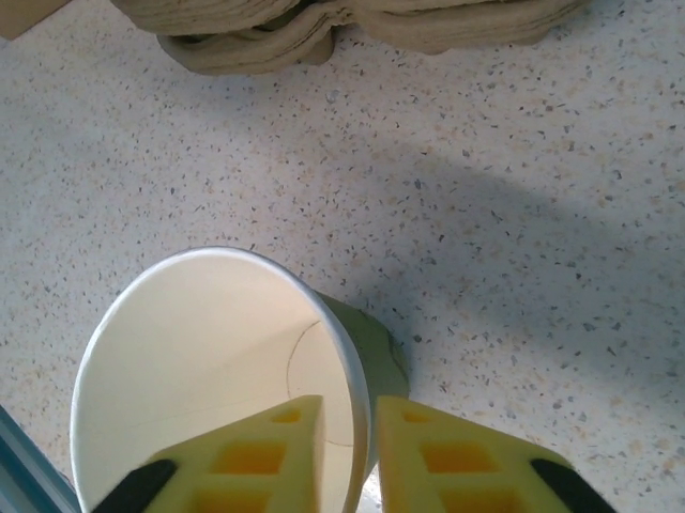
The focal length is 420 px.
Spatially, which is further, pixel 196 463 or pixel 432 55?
pixel 432 55

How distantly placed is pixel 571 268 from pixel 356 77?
0.478 ft

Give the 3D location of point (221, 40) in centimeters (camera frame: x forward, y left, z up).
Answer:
(19.0, 5.6, 10.1)

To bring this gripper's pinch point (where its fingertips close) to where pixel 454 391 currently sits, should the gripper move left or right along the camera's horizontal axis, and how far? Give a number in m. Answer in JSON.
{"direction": "right", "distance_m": 0.047}

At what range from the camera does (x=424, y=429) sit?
0.073 m

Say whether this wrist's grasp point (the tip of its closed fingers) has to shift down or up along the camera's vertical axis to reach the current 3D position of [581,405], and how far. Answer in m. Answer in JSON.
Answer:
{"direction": "down", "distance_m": 0.024}

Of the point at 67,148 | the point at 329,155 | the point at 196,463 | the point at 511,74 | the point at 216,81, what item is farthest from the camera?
the point at 67,148

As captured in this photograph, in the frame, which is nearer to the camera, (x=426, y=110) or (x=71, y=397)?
(x=426, y=110)

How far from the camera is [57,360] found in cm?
27.8

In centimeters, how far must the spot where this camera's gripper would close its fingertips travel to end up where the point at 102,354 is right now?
7.7

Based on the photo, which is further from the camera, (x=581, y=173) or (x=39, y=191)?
(x=39, y=191)

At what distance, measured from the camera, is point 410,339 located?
7.69 inches

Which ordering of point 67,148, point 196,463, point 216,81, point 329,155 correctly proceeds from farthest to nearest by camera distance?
point 67,148, point 216,81, point 329,155, point 196,463

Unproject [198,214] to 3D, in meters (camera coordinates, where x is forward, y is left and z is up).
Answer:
(0.253, 0.088, 0.028)

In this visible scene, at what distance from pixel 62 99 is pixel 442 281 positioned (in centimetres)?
31.9

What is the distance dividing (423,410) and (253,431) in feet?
0.105

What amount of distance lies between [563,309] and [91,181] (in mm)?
304

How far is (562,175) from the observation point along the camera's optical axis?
18.2 cm

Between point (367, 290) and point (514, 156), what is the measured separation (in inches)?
3.63

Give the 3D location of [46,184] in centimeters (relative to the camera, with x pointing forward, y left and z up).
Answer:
(31.0, 22.3, 5.7)

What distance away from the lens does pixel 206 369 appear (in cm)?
15.3

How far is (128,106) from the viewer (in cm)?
29.0

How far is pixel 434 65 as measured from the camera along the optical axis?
8.35 inches

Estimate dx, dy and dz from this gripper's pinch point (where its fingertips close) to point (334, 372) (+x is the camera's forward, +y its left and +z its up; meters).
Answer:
(0.104, 0.006, -0.018)

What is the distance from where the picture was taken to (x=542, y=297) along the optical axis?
17.8cm

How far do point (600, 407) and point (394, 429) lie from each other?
0.438ft

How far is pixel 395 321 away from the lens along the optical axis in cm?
19.9
